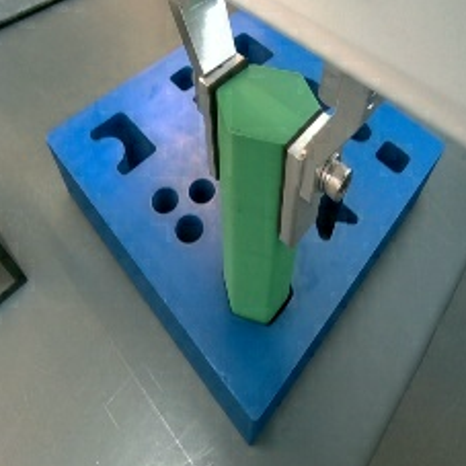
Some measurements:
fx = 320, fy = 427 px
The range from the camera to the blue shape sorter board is 29.1cm.
